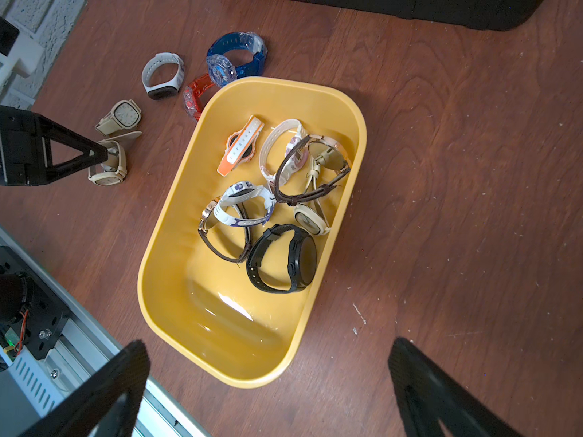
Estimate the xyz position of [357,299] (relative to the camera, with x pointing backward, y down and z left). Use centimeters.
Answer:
(-24.1, 7.2, -6.1)

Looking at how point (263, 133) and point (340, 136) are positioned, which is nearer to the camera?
point (340, 136)

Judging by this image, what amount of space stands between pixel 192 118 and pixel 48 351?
0.35 metres

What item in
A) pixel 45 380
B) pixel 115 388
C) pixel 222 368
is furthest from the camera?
pixel 45 380

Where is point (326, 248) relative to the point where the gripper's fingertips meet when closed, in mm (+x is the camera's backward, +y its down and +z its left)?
(-95, -28, -33)

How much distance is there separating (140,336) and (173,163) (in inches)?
8.12

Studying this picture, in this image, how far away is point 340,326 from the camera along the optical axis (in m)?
0.24

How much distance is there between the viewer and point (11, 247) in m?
0.36

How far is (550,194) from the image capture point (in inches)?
8.89

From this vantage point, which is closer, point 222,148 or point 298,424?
point 298,424

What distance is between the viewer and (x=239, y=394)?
0.816 feet

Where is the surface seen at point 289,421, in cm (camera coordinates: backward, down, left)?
(-23.5, 18.0, 0.3)

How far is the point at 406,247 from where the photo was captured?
0.789 feet

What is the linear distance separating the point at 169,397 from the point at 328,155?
30.2 centimetres

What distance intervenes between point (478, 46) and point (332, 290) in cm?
27.2

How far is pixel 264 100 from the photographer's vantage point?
26.0 centimetres

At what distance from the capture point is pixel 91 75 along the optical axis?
1.295ft

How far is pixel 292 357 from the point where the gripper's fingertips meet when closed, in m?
0.10

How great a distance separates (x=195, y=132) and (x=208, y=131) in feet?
0.05

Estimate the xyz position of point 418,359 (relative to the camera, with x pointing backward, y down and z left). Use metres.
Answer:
(-0.086, 0.044, -0.042)

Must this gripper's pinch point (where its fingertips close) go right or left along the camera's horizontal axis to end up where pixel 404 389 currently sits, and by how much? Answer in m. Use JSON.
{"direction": "right", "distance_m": 0.047}

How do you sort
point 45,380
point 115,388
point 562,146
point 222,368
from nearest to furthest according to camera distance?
point 115,388, point 222,368, point 562,146, point 45,380

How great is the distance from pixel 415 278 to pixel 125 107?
421mm

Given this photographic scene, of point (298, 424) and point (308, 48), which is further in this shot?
point (308, 48)

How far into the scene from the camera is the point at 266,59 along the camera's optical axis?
1.032ft

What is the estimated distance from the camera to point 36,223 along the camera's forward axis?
36.0 centimetres

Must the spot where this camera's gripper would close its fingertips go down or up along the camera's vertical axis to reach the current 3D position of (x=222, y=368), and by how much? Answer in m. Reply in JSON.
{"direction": "down", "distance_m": 0.063}
